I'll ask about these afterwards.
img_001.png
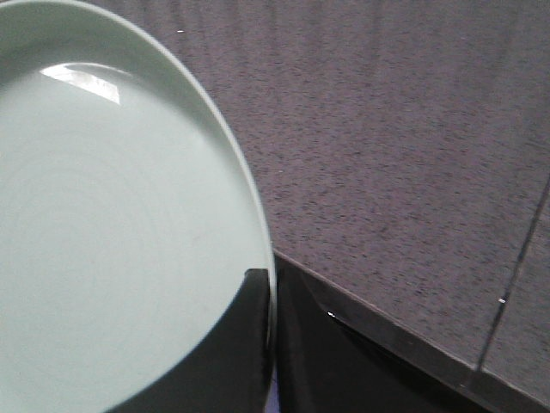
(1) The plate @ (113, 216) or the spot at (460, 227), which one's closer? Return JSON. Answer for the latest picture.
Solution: {"result": "plate @ (113, 216)"}
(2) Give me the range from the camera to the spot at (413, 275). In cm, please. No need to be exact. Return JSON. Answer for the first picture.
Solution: {"result_cm": 32}
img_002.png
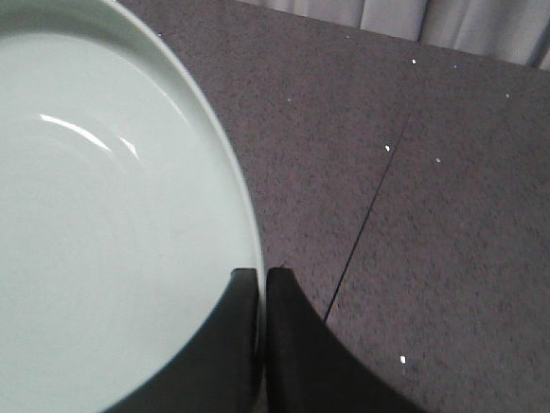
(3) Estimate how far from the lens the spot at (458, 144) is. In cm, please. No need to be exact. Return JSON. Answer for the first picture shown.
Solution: {"result_cm": 42}
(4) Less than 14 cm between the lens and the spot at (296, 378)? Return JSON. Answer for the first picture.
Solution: {"result": true}
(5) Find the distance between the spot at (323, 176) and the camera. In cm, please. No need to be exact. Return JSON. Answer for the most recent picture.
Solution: {"result_cm": 55}
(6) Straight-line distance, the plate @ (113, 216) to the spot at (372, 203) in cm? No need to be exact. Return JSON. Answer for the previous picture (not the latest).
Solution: {"result_cm": 26}
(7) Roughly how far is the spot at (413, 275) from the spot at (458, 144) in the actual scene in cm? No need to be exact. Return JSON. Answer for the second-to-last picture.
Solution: {"result_cm": 16}
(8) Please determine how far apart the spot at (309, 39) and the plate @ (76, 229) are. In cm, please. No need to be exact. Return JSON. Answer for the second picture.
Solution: {"result_cm": 65}
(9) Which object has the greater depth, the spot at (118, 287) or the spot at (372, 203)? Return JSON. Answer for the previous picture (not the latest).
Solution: {"result": "spot at (372, 203)"}
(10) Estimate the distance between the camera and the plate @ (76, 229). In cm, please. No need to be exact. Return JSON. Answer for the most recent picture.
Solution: {"result_cm": 15}
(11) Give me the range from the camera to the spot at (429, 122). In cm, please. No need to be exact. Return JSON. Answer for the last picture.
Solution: {"result_cm": 61}
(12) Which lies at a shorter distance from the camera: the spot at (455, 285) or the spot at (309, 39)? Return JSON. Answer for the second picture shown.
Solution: {"result": "spot at (455, 285)"}
